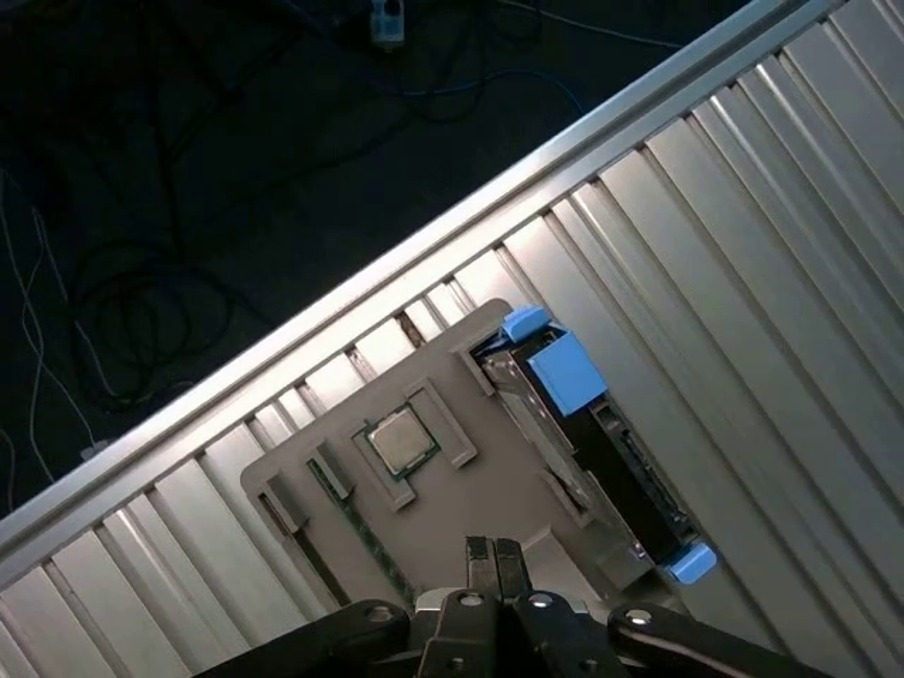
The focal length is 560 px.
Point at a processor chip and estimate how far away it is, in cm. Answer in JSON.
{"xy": [400, 438], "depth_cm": 34.9}
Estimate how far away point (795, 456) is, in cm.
37.1
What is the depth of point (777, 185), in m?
0.378
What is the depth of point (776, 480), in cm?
37.0
